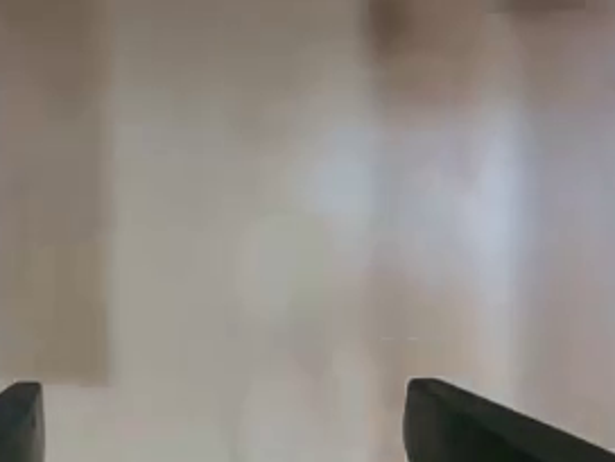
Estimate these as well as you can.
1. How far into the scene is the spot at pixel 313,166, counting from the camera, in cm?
25.2 cm
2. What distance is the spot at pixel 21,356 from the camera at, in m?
0.243 m
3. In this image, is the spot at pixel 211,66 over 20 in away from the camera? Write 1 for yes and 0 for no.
0
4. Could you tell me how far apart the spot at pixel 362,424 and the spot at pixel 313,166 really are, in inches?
3.5 in
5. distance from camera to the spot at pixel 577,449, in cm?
8.6 cm
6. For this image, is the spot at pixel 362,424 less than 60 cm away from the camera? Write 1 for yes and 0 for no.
1
